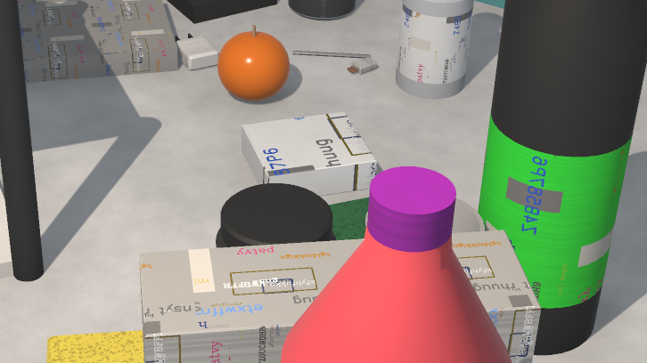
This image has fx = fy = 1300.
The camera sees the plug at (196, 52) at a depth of 1.150 m.
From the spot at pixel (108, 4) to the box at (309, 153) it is 0.315 m.
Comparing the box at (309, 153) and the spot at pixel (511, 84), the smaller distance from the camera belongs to the spot at pixel (511, 84).
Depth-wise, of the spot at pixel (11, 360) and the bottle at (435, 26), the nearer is the spot at pixel (11, 360).
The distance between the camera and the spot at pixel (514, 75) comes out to 0.759 m.
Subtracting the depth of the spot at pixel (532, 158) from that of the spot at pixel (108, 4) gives 0.432 m.
